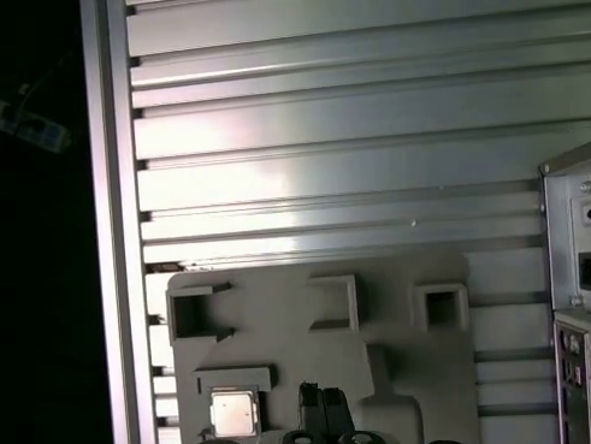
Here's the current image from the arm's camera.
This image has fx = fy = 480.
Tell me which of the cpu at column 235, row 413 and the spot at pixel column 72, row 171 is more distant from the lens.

the spot at pixel column 72, row 171

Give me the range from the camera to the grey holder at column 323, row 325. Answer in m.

0.323 meters

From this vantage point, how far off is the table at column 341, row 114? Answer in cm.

35.2 centimeters

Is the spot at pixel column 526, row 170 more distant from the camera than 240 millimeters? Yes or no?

yes

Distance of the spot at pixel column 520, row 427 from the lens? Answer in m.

0.324 meters

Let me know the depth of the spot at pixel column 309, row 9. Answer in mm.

358 millimeters

